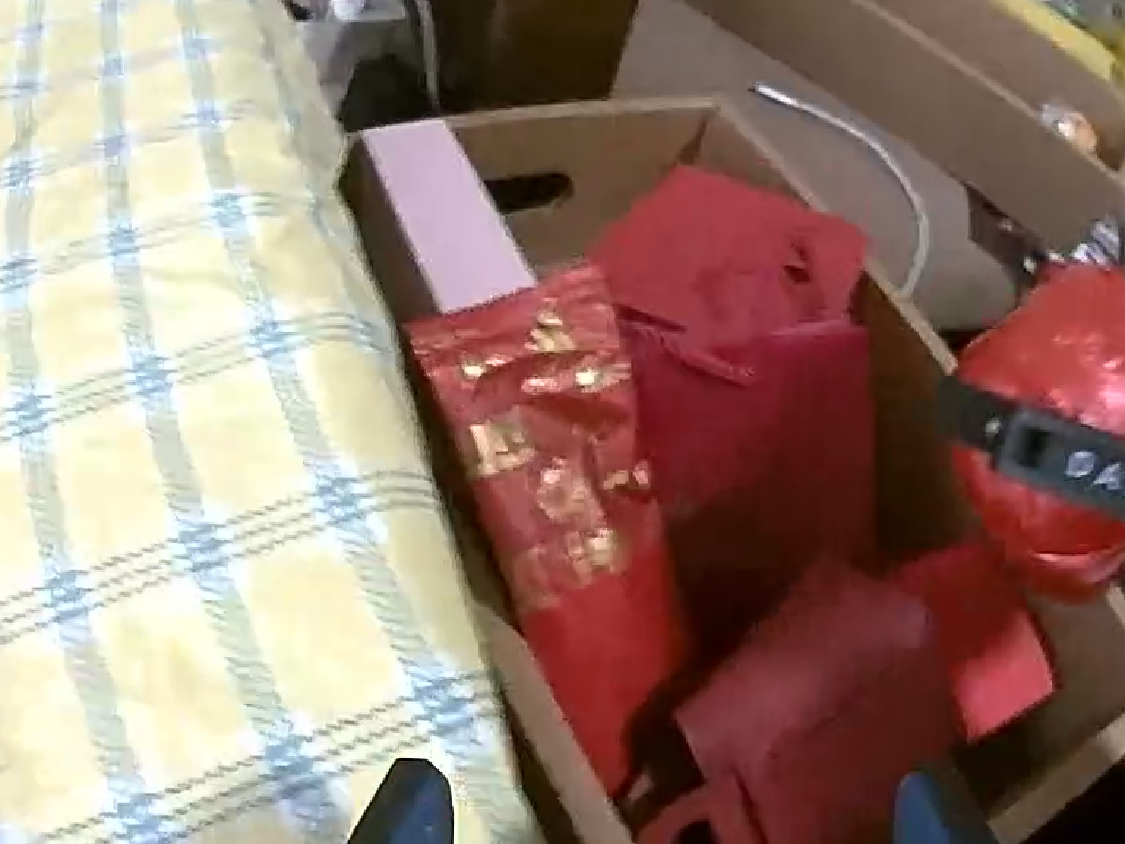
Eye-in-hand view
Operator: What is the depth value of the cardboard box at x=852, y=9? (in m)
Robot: Looks like 0.638 m.
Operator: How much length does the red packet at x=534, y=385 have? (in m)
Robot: That's around 0.142 m.
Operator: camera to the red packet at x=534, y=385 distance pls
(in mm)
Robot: It's 271 mm away.
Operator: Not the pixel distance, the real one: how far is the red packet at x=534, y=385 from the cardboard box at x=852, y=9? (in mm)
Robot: The distance is about 571 mm.
